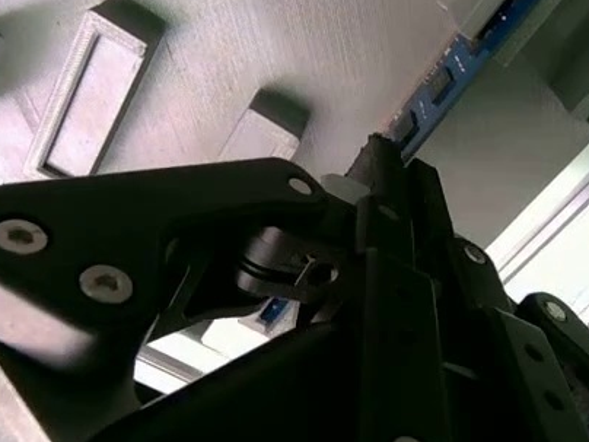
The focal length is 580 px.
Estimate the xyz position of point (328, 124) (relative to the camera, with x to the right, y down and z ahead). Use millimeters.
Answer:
(10, -29, 172)

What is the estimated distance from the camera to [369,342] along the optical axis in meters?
0.081

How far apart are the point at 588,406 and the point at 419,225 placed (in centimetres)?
5.2

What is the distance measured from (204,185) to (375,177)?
0.048 m

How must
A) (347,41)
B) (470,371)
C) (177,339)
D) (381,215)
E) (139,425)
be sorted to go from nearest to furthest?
(139,425) < (470,371) < (381,215) < (347,41) < (177,339)

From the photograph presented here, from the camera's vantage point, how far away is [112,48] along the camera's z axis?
0.518 feet

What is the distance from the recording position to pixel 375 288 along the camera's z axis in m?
0.093

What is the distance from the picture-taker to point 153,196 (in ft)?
0.316

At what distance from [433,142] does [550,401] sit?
0.102 m

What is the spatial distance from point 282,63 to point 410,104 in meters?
0.038

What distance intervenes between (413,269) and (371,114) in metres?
0.078

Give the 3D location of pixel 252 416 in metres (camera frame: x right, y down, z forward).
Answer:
(-0.005, 0.024, 0.071)

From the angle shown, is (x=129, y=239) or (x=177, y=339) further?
(x=177, y=339)

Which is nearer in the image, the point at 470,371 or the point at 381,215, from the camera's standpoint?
the point at 470,371

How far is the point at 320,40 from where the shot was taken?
159mm

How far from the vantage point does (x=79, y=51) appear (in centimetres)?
15.8

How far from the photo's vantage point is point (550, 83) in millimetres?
156

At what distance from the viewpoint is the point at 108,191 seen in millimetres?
93

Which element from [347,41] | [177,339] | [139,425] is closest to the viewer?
[139,425]

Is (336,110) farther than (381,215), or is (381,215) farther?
(336,110)

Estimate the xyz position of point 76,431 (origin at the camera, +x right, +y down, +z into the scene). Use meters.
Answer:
(-0.025, 0.024, 0.069)

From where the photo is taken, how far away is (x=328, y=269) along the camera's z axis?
111 mm
